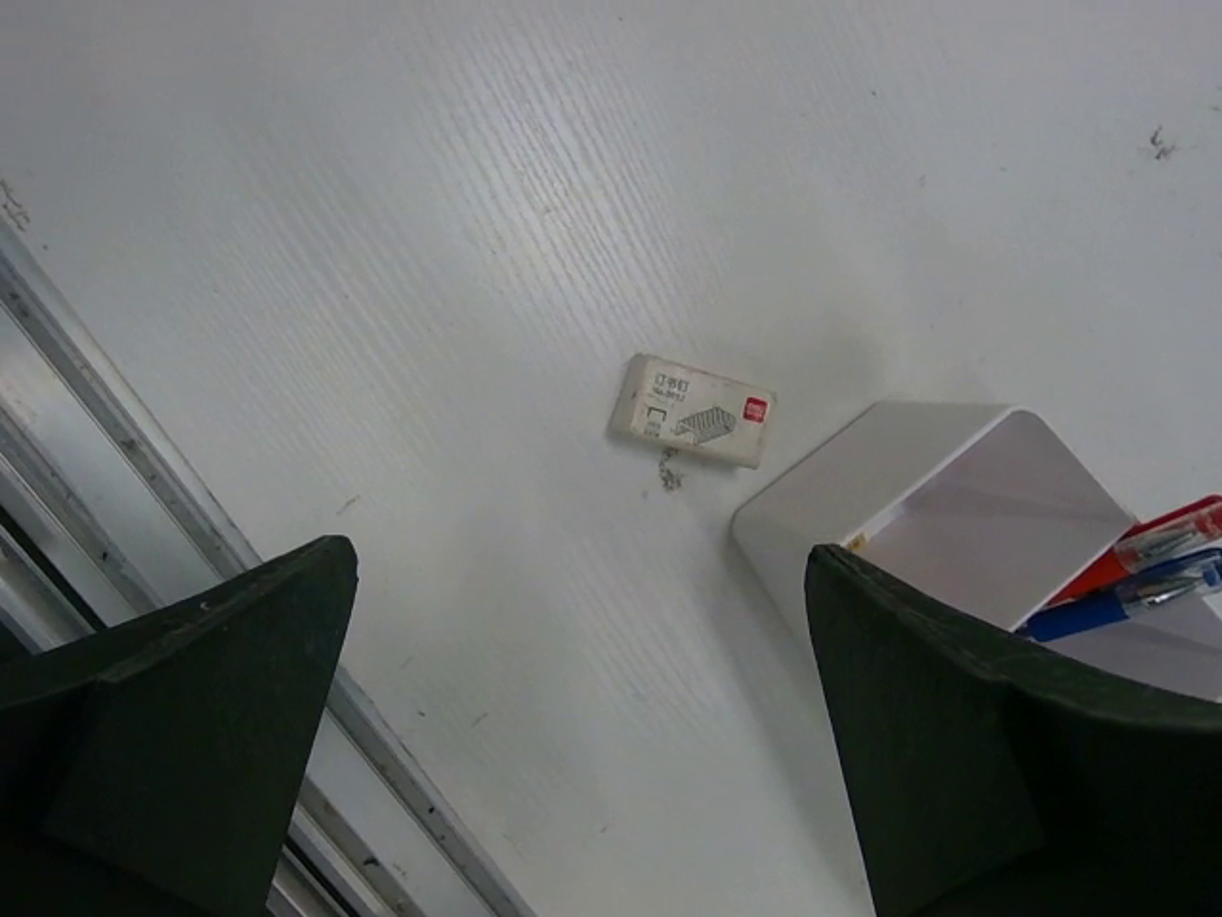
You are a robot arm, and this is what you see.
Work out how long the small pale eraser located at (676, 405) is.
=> About 5.5 centimetres, I think.
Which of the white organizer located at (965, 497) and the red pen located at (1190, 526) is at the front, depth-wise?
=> The red pen is in front.
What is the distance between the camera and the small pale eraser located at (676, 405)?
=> Around 26.7 centimetres.
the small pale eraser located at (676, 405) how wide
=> Maybe 2.9 centimetres.
